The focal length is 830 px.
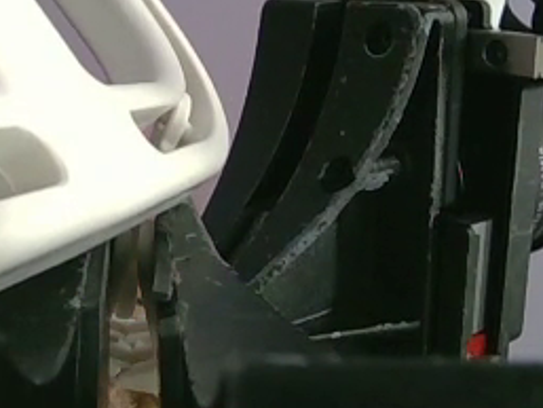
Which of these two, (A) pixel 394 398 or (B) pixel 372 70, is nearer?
(A) pixel 394 398

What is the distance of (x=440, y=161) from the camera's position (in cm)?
19.9

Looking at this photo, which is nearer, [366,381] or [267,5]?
[366,381]

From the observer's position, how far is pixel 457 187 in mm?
207

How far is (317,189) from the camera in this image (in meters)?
0.192

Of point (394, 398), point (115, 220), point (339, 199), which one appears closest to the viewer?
point (394, 398)

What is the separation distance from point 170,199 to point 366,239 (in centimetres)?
9.5

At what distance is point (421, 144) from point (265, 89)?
0.042 meters

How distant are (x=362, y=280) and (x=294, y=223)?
0.092 ft

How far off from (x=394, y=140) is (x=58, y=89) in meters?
0.110

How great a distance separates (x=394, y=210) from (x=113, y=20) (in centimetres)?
9.0

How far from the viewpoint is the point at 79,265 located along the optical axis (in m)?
0.105

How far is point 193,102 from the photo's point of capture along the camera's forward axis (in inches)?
5.55

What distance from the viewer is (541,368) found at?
37 millimetres

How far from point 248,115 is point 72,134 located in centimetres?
11.3

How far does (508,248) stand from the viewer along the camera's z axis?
0.677 feet

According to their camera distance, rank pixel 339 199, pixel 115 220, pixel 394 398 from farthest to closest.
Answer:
pixel 339 199 > pixel 115 220 > pixel 394 398

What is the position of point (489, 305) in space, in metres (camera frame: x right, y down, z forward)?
(0.052, 0.024, 0.213)

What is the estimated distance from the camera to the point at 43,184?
96mm

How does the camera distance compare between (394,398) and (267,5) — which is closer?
(394,398)

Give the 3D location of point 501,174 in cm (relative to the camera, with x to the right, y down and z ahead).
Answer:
(5.3, -0.8, 20.4)

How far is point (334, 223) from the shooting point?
197mm

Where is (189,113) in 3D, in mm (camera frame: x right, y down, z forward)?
(-14, -15, 139)
